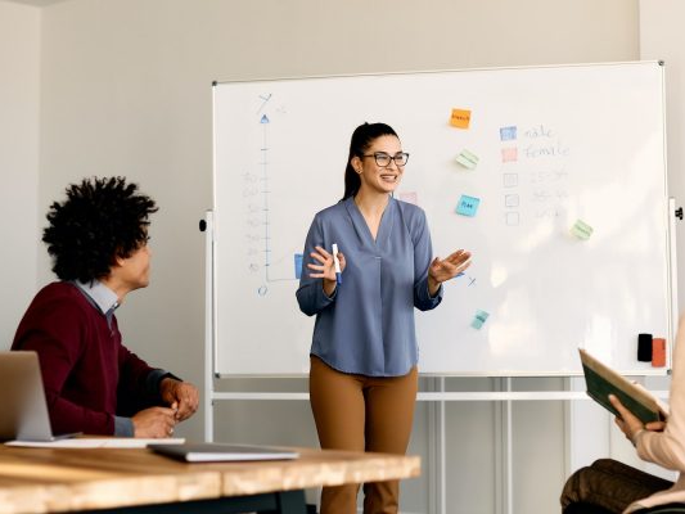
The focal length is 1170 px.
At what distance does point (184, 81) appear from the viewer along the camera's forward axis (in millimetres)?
5765

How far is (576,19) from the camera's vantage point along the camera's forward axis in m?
4.62

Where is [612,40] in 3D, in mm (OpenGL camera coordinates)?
(1052, 844, -4540)

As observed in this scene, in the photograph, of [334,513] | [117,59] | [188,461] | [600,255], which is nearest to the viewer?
[188,461]

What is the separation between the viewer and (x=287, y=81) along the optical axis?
4536 mm

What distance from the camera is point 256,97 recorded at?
4577 millimetres

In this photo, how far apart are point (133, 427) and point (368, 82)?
2319 mm

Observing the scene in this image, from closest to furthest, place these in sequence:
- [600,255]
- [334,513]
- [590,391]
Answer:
[590,391]
[334,513]
[600,255]

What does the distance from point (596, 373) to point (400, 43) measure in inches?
114

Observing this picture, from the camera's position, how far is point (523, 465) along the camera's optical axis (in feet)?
15.5

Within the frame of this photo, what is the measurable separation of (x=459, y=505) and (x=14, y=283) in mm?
2765

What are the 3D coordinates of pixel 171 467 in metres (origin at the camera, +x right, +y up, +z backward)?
(-0.24, -0.29, -1.64)

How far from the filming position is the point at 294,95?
452 centimetres

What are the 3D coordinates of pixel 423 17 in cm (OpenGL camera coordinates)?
(35, 103, -500)

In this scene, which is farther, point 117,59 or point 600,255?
point 117,59

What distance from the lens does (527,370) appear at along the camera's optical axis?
4211 mm

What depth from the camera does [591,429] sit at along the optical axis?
14.9 feet

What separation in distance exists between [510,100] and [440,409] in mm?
1351

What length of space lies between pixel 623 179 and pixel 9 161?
3.48 m

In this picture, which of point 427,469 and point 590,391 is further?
point 427,469

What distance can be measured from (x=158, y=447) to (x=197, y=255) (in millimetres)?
3874

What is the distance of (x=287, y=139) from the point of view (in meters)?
4.52
